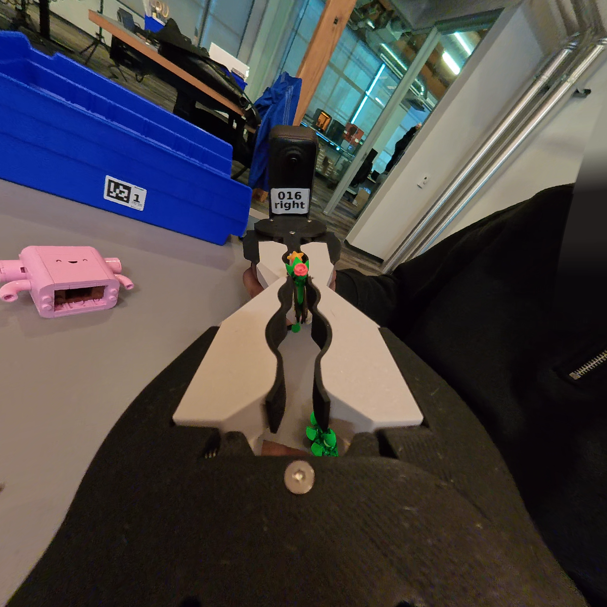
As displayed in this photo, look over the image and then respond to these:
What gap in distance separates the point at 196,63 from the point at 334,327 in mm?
1607

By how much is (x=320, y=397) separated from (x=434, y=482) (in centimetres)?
3.2

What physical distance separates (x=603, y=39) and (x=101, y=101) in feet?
11.200

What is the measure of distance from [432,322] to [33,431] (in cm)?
38.6

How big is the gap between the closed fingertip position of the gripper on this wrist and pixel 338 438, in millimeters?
151

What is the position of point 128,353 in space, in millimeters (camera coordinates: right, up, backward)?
(-139, -40, -202)

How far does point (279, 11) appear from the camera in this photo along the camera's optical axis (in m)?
4.675

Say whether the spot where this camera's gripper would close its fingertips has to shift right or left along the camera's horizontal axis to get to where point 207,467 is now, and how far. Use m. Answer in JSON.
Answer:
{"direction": "left", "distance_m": 0.019}

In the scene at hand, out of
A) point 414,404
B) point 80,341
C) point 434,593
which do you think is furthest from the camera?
point 80,341

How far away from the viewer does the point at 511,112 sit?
2344 mm

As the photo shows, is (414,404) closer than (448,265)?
Yes

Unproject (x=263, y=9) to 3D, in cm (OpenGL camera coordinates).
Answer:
(-75.7, 555.6, -482.0)

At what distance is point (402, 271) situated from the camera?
45.9 centimetres

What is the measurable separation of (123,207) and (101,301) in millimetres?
164

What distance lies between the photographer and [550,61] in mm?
2178

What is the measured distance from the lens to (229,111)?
54.94 inches

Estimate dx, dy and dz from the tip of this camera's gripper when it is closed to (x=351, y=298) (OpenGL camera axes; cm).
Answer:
(7.2, -0.7, -23.3)

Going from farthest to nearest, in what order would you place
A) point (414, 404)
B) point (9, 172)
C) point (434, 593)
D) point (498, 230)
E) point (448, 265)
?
point (448, 265) > point (498, 230) > point (9, 172) > point (414, 404) > point (434, 593)

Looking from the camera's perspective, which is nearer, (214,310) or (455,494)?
(455,494)

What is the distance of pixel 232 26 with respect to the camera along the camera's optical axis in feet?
16.265

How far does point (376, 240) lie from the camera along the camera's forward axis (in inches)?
129.30

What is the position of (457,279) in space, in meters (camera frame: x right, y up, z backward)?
(0.211, 0.033, -0.348)

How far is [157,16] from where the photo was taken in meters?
1.680

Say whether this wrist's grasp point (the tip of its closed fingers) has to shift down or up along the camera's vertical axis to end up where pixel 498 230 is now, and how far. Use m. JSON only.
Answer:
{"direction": "up", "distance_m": 0.080}

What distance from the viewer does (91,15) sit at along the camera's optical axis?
100.9cm

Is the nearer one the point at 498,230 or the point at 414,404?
the point at 414,404

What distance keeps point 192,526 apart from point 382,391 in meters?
0.052
